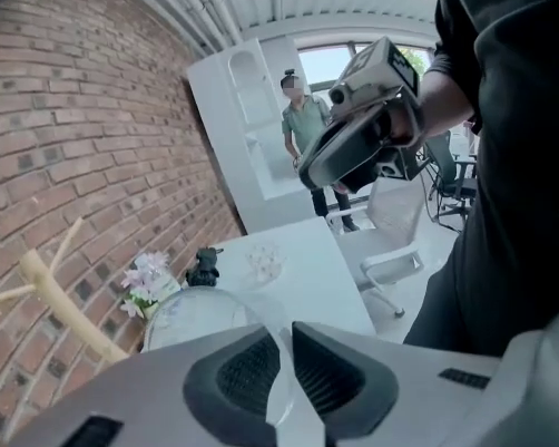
I need the actual distance from the spot at pixel 344,349 to the spot at pixel 144,316, not the on-screen one. In cm, please. Digits only.
Answer:
60.8
From where this photo was taken, how far away is the spot at pixel 166,130? In cm, please. Digits only.
Answer:
77.3
Any idea how far the spot at pixel 382,324 is from the spot at pixel 265,100? In cm, please. Digits only.
Answer:
171.8
Find the depth of the spot at pixel 344,349. In cm, please. Digits only.
Answer:
6.1
How far does the spot at pixel 382,324 lie from the point of view of this shot? In cm, please. Digits only.
Answer:
86.0
What depth does the camera see the spot at pixel 266,274 at? In cm, please. Digits only.
Answer:
48.1
